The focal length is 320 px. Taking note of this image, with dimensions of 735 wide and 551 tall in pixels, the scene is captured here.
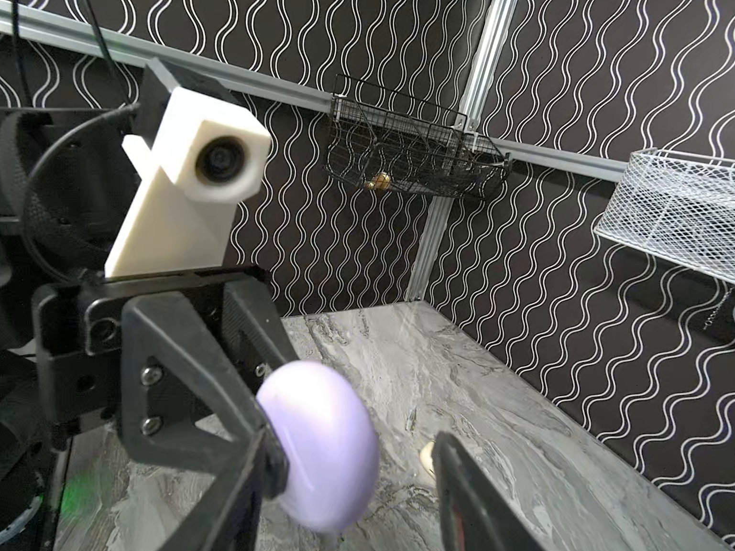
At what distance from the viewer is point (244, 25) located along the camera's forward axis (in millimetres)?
454

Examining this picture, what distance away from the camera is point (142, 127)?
119 mm

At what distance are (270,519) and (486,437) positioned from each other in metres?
0.33

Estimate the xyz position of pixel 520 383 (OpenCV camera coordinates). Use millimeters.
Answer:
(299, 199, 654)

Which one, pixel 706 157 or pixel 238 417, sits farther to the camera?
pixel 706 157

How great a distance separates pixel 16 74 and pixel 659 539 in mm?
954

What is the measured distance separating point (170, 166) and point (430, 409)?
511mm

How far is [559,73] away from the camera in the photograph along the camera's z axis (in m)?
0.62

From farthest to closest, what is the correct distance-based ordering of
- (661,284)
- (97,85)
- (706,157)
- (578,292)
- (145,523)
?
(578,292) > (661,284) > (706,157) > (97,85) > (145,523)

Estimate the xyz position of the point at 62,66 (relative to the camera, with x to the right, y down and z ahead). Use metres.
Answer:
(-0.374, -0.241, 0.368)

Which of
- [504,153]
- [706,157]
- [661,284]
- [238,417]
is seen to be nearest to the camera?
[238,417]

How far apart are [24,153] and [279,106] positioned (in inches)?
17.46

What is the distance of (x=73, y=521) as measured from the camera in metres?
0.28

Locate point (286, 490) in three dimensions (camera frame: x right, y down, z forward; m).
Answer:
(-0.025, 0.062, 0.098)

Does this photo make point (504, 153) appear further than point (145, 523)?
Yes

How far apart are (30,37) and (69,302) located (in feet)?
1.39

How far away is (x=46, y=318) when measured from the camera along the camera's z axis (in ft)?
0.36

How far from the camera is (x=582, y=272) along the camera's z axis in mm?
616

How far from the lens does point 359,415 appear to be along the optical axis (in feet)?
0.32

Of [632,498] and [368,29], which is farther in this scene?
[368,29]

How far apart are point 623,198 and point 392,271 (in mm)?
517

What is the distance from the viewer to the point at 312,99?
21.15 inches

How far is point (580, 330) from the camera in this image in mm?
622
